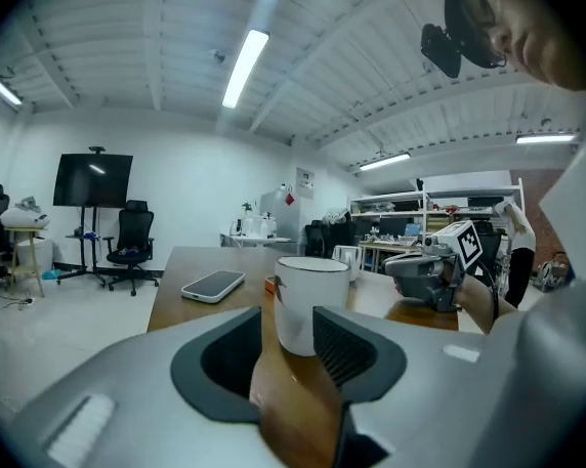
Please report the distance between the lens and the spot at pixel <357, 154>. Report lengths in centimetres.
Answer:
about 350.2 cm
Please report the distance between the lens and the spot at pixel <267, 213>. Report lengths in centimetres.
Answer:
about 167.0 cm
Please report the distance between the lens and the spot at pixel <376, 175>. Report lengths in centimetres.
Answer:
about 399.9 cm
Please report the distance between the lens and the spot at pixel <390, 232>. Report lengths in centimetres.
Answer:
about 278.4 cm
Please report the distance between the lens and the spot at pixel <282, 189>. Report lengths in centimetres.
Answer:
about 239.2 cm
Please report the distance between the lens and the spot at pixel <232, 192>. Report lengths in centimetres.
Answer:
about 249.0 cm
